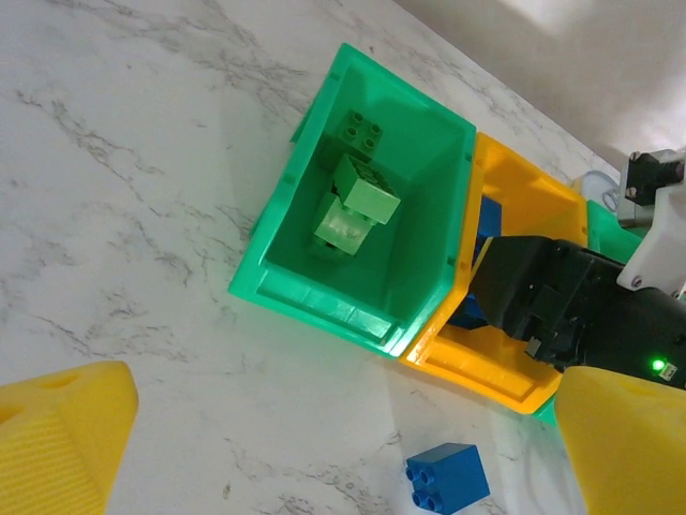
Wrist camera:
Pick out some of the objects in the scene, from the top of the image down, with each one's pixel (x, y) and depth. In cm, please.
1. green toy block: [356, 135], 31.1 cm
2. green toy block: [360, 188], 25.3 cm
3. green toy block: [342, 227], 27.2 cm
4. green plastic bin: [378, 298], 31.9 cm
5. orange plastic bin: [487, 362], 29.0 cm
6. blue toy block: [446, 479], 26.6 cm

